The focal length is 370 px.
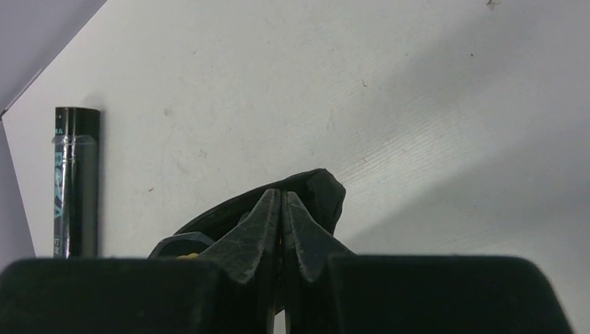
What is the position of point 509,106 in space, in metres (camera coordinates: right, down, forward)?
(0.204, -0.058, 0.347)

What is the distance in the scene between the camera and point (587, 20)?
0.32 m

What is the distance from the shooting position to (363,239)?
1.370ft

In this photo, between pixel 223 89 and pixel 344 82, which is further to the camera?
pixel 223 89

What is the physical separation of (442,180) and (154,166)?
1.404ft

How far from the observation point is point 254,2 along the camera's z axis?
1.578ft

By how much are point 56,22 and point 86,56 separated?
8.1 cm

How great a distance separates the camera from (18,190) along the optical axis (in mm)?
788

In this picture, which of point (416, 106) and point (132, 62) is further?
point (132, 62)

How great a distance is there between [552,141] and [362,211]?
0.19m

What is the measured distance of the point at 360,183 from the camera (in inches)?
16.44

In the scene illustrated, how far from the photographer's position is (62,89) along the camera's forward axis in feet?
2.30

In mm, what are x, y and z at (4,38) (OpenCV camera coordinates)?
(-529, -234, 633)

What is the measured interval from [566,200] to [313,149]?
25.5 centimetres

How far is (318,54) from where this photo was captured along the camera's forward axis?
0.44 m

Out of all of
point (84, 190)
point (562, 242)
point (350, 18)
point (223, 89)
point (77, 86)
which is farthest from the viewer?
point (77, 86)

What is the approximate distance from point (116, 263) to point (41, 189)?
0.87 metres

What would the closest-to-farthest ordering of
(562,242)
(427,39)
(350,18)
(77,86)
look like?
1. (562,242)
2. (427,39)
3. (350,18)
4. (77,86)

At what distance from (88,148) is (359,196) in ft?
1.55

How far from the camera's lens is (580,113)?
1.053 ft

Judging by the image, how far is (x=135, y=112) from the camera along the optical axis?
23.61 inches

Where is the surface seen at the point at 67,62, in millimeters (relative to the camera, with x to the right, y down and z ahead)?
(-448, -205, 692)

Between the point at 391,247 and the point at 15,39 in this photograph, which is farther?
the point at 15,39
